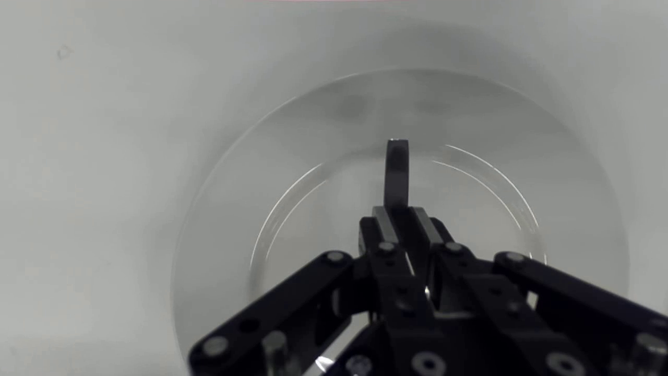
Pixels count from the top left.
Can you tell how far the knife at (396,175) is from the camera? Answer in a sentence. The camera sees the knife at (396,175) at a depth of 172 mm.
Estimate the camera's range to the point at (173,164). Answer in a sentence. Seen from the camera, the point at (173,164) lies at a depth of 207 mm.
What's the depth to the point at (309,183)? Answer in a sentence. The point at (309,183) is at a depth of 204 mm.
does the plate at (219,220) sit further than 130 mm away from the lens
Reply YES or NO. YES
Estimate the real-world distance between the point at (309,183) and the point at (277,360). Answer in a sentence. The distance separating the point at (309,183) and the point at (277,360) is roughly 127 mm.
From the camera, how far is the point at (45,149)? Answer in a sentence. The point at (45,149) is at a depth of 203 mm.
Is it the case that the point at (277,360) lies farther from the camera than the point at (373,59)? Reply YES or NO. NO
